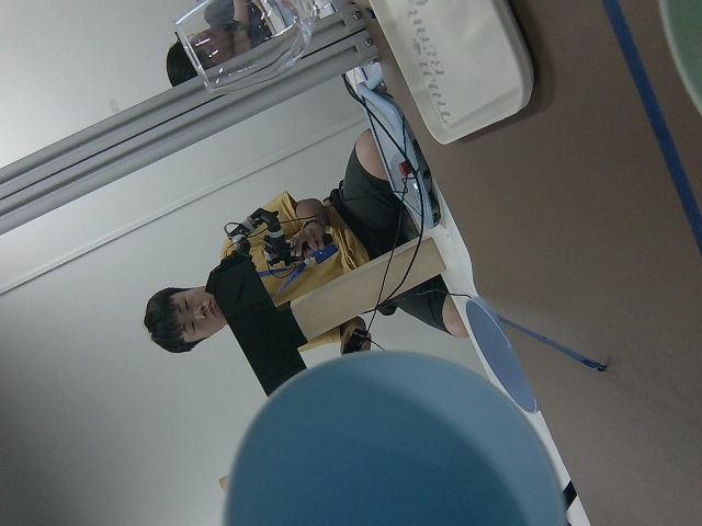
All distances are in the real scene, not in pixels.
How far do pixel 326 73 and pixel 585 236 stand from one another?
0.361 meters

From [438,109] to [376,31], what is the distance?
0.135 m

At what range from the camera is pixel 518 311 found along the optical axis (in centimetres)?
58.6

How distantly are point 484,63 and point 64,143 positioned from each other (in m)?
0.440

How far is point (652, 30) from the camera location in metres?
0.232

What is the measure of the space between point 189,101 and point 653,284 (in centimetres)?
47.1

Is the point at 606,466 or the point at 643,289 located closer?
the point at 643,289

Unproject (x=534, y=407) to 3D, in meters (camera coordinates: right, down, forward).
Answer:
(0.278, 0.214, 0.773)

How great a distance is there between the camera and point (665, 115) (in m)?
0.248

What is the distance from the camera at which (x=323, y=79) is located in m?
0.597

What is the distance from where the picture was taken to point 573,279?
0.419 m

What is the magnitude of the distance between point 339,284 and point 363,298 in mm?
69

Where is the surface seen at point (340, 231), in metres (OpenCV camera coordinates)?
(-0.035, -0.110, 1.642)

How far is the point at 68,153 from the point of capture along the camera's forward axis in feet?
1.790

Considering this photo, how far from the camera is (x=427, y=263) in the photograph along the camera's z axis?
124.7cm

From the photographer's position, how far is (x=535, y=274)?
486mm

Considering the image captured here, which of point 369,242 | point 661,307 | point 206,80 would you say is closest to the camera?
point 661,307

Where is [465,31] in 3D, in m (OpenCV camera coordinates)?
(0.086, -0.177, 0.385)

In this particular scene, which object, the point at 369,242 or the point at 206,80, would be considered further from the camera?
the point at 369,242

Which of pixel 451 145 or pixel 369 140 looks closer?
pixel 451 145

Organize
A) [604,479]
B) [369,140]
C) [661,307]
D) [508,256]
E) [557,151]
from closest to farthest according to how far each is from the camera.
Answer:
[661,307] < [557,151] < [508,256] < [604,479] < [369,140]

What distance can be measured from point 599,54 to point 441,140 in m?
0.246

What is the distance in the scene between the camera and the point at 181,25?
38.5cm
